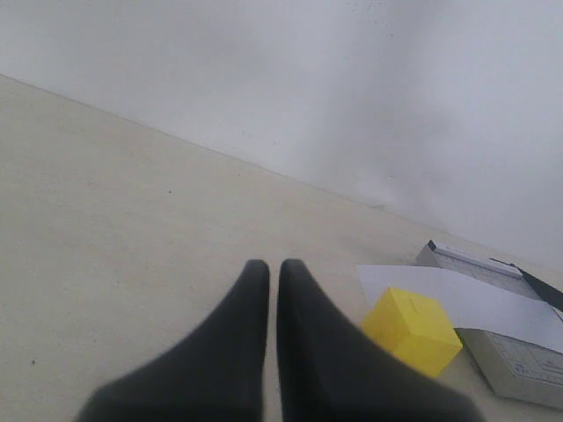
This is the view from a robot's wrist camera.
The cube at (412,327) sits 0.39 metres from the camera.
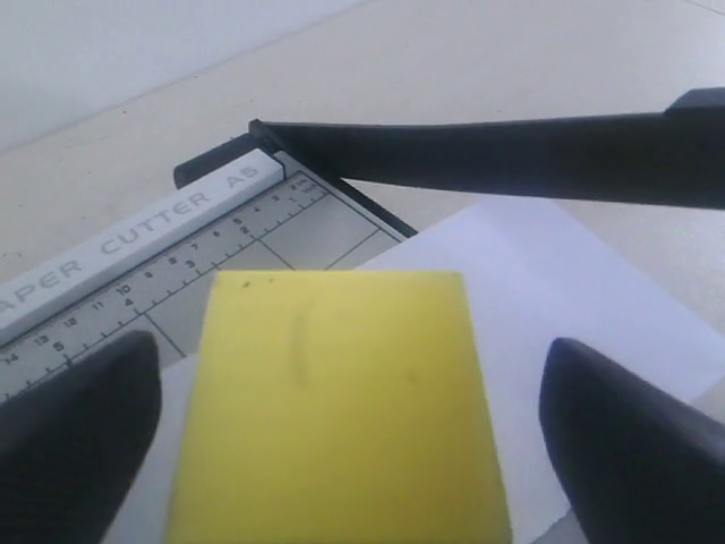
The white paper at (566,285) sits 0.24 metres from the camera.
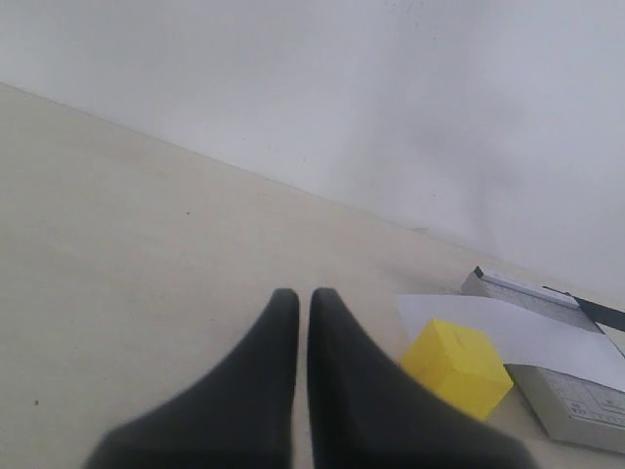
The yellow cube at (456,365) sits 0.39 metres from the camera.
